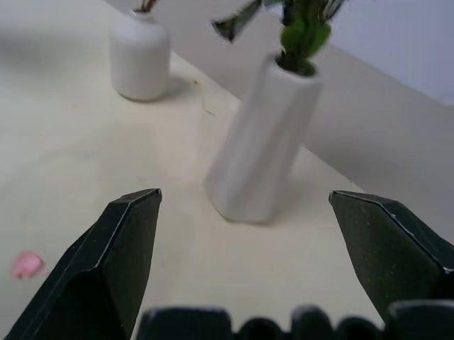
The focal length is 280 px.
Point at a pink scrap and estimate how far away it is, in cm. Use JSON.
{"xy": [29, 263], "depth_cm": 20.4}
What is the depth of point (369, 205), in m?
0.079
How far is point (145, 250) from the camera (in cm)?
8.5
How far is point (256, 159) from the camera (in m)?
0.221
